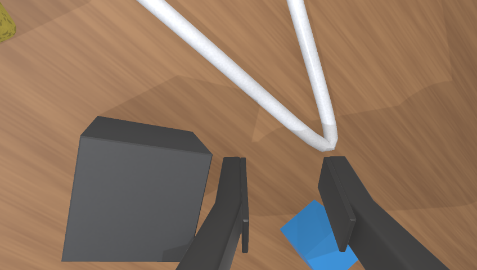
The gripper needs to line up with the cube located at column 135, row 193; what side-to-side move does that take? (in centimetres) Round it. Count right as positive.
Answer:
-5
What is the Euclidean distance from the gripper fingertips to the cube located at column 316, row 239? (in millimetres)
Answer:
31
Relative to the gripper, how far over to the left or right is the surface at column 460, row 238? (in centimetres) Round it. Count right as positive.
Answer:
12
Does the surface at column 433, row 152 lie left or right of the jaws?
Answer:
right
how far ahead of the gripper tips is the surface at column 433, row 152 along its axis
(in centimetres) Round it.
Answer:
4
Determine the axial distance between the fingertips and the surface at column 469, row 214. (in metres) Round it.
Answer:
0.03
